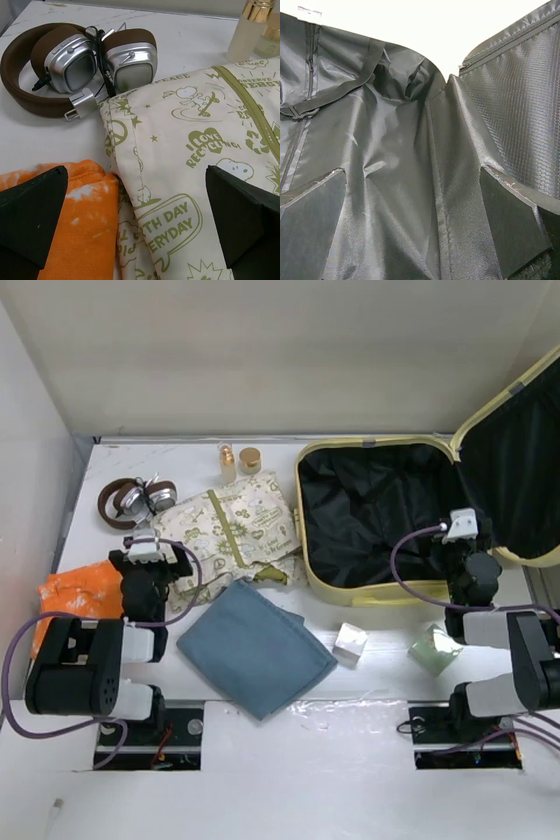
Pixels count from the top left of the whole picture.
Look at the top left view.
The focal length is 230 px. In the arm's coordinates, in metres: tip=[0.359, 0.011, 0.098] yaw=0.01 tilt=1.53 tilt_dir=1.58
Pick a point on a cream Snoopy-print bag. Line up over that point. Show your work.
Cream Snoopy-print bag: pixel (214, 154)
Where the gripper would land: (135, 199)
Gap right in the picture ~ 0.070 m
Gap up in the picture ~ 0.040 m
Picture right, in the arm's axes = (cos(yaw), sin(yaw)) = (cos(0.01), sin(0.01)) = (1.000, 0.010)
Picture up, in the arm's axes = (-sin(yaw), cos(yaw)) = (-0.010, 1.000)
Move = gap right * picture right + gap up * picture up = 0.070 * (1.000, 0.010) + 0.040 * (-0.010, 1.000) = (0.070, 0.041) m
Goal = tip + move = (0.359, 0.011) + (0.070, 0.041) = (0.429, 0.052) m
Distance to move = sqrt(0.070**2 + 0.041**2) = 0.081 m
Already lined up (within 0.02 m)? 0.081 >= 0.02, so no
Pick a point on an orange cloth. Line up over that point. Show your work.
Orange cloth: pixel (80, 236)
Where the gripper would land: (135, 199)
Gap right in the picture ~ -0.040 m
Gap up in the picture ~ -0.028 m
Picture right, in the arm's axes = (cos(yaw), sin(yaw)) = (cos(0.01), sin(0.01)) = (1.000, 0.010)
Picture up, in the arm's axes = (-sin(yaw), cos(yaw)) = (-0.010, 1.000)
Move = gap right * picture right + gap up * picture up = -0.040 * (1.000, 0.010) + (-0.028) * (-0.010, 1.000) = (-0.040, -0.028) m
Goal = tip + move = (0.359, 0.011) + (-0.040, -0.028) = (0.319, -0.017) m
Distance to move = sqrt((-0.040)**2 + (-0.028)**2) = 0.049 m
Already lined up (within 0.02 m)? 0.049 >= 0.02, so no
